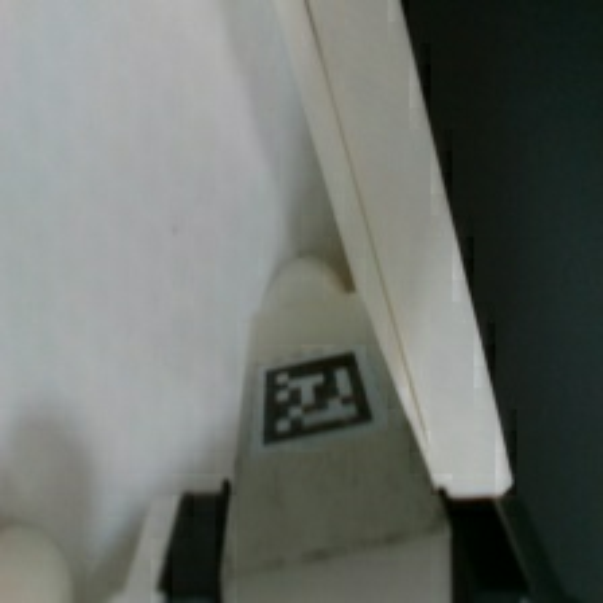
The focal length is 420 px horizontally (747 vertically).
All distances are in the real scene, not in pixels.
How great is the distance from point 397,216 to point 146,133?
0.250ft

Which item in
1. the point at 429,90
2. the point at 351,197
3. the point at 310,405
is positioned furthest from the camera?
the point at 429,90

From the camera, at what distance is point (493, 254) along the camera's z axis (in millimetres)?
146

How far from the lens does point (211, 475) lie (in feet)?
0.486

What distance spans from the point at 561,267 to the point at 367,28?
91 millimetres

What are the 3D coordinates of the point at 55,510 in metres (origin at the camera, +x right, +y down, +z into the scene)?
(-0.086, 0.041, 0.147)

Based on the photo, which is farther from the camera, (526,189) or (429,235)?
(526,189)

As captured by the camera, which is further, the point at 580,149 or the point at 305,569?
the point at 580,149

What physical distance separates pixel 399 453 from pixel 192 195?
0.088 meters

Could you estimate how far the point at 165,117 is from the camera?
129 millimetres

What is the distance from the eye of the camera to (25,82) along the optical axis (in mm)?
125

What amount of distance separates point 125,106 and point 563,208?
14.4 centimetres

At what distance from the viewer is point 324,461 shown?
73 millimetres

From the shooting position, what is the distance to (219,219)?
13.5 cm

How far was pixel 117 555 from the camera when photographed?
0.151 m

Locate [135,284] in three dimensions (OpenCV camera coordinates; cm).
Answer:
(-5.4, -0.2, 13.6)

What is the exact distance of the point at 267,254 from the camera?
13.8cm

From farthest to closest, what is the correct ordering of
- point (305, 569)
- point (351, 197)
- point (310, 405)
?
point (351, 197)
point (310, 405)
point (305, 569)

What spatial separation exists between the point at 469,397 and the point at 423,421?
0.014m

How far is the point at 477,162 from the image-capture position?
0.461 ft

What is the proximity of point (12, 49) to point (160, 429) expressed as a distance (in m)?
0.078

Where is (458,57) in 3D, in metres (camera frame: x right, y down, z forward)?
(0.048, -0.042, 0.135)

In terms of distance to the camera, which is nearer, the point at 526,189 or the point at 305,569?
the point at 305,569
